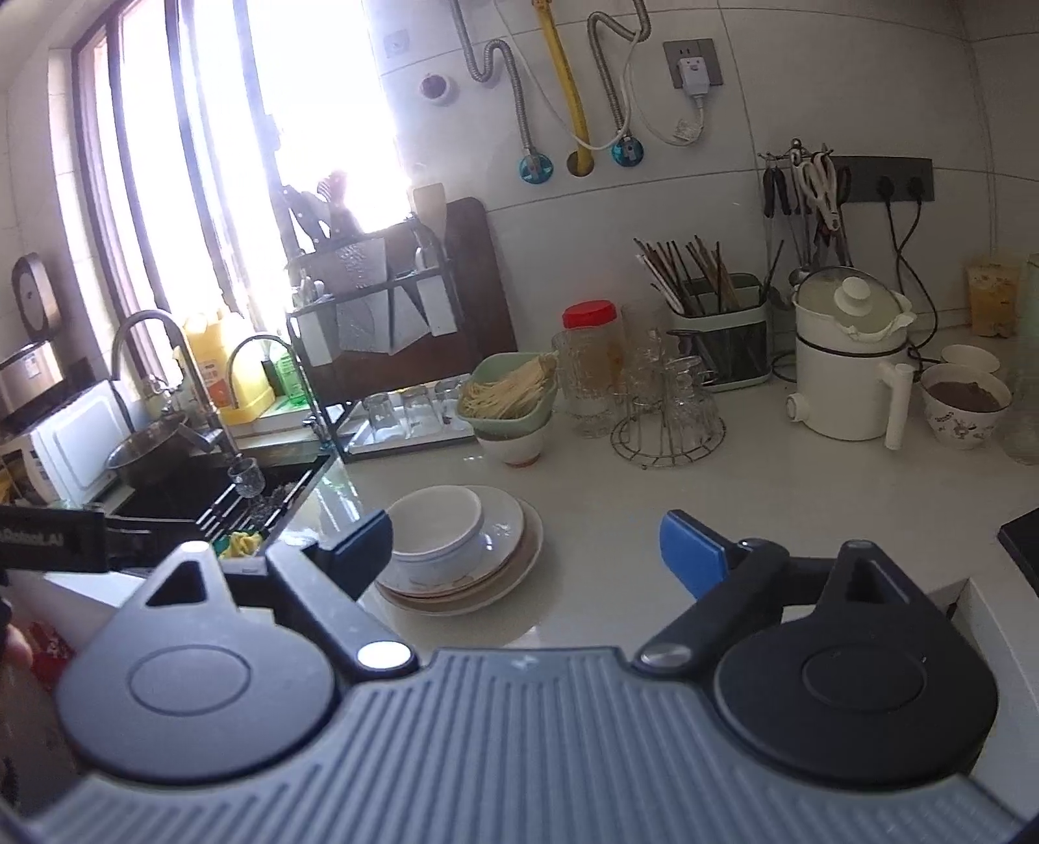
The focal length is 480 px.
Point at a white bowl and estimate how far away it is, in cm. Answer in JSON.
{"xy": [517, 452], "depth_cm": 66.6}
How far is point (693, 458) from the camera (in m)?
0.616
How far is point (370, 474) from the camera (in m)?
0.781
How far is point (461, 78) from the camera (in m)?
0.681
